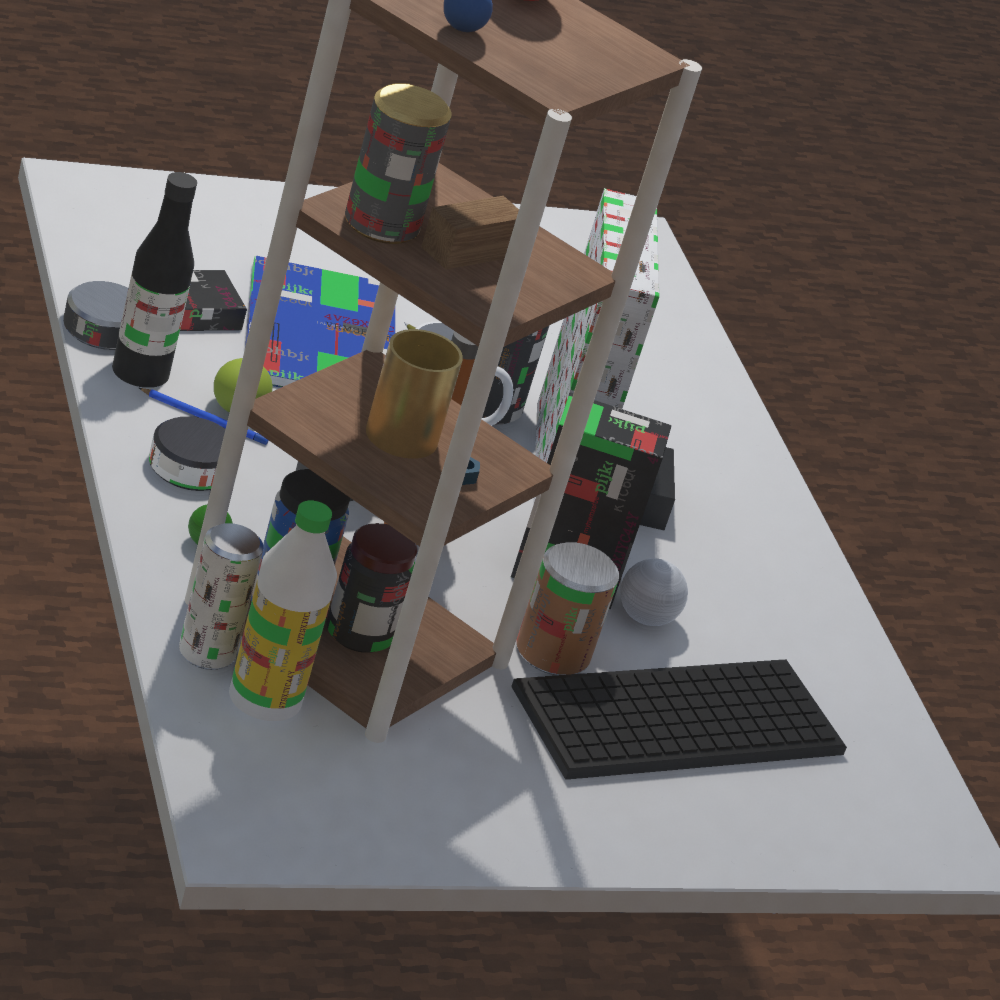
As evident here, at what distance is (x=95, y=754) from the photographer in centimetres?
393.1

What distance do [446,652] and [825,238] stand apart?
10.028 feet

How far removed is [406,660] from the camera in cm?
259.5

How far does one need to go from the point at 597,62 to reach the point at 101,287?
86.2cm

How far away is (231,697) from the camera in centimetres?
264.3

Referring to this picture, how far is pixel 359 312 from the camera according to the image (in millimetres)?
3210

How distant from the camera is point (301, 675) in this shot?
2.615 meters

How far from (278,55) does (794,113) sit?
110.6 centimetres

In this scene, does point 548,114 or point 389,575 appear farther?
point 389,575

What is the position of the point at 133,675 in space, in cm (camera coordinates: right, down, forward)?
(-33.2, 15.9, 265.9)

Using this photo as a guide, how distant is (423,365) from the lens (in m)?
2.634

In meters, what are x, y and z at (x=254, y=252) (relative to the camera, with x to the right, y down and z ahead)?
(-0.275, -0.277, 3.283)

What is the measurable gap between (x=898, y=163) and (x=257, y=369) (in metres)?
3.617

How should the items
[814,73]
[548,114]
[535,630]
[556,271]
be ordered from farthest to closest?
[814,73] > [535,630] > [556,271] > [548,114]

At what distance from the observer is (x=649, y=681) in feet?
9.166

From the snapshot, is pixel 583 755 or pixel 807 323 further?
pixel 807 323

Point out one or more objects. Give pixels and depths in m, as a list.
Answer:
- bottle (286, 619): 2.567 m
- pen (198, 413): 2.988 m

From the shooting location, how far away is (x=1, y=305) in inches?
187.10
